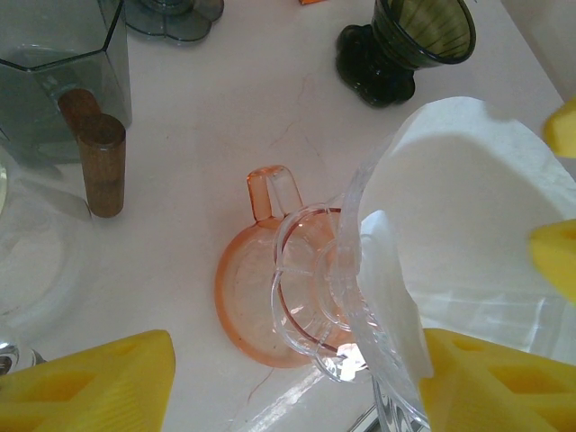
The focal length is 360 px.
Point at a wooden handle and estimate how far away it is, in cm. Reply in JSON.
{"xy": [99, 132], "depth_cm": 15.2}
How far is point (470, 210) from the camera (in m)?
0.140
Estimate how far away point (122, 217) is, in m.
0.234
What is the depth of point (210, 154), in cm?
27.1
